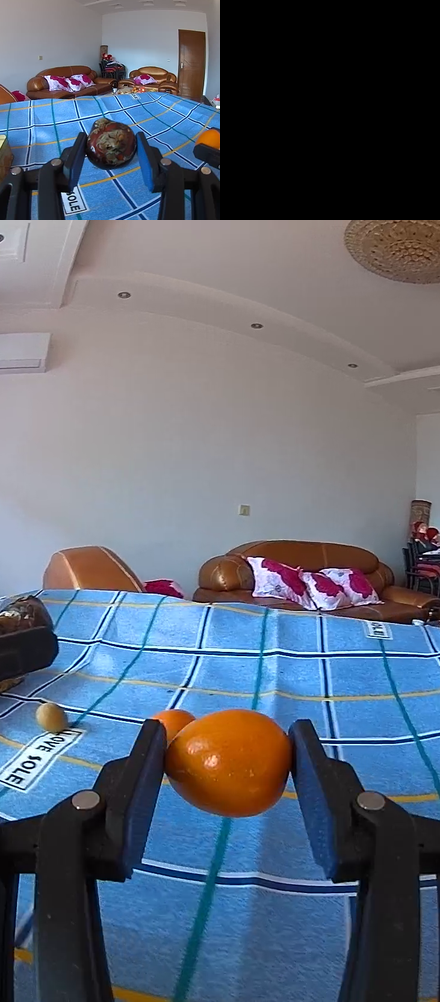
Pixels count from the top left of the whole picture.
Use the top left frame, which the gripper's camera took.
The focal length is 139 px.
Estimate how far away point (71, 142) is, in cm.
32.2
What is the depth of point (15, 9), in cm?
172.8
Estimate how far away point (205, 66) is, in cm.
342.4
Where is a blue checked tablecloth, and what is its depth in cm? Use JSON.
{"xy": [47, 122], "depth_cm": 38.0}
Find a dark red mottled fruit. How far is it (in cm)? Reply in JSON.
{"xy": [111, 144], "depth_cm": 9.9}
